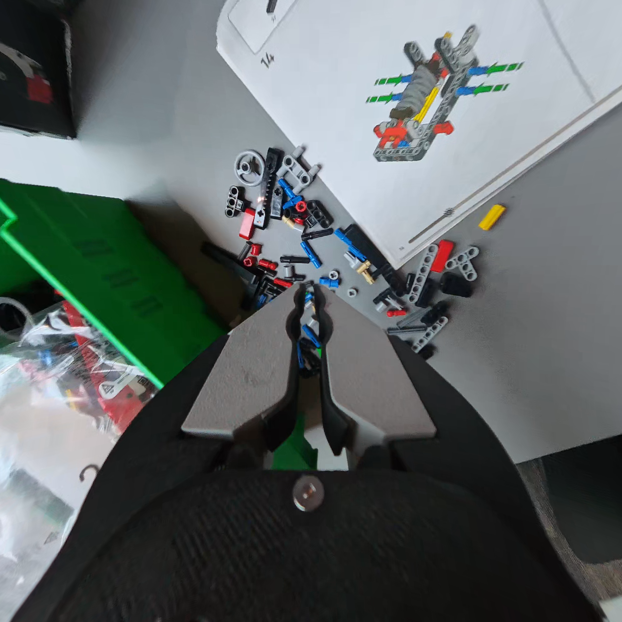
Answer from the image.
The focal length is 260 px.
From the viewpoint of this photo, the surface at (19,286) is 0.232 meters away.
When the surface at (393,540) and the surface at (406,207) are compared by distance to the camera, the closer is the surface at (393,540).
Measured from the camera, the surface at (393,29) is 0.152 meters away.
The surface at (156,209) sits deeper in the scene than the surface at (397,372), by 0.133 meters.
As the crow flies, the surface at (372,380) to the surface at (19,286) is 0.320 meters.
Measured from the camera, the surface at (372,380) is 0.078 meters away.
